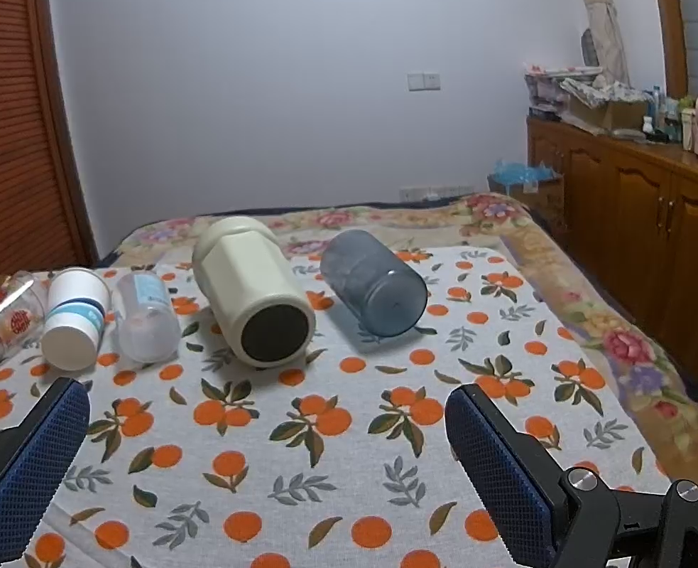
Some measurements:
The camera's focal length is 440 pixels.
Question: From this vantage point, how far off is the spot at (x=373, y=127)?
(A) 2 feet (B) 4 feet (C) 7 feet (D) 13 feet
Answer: C

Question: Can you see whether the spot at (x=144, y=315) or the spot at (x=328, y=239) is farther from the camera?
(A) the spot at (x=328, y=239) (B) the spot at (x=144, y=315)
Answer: A

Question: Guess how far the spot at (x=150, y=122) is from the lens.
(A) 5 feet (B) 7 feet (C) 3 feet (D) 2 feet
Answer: B

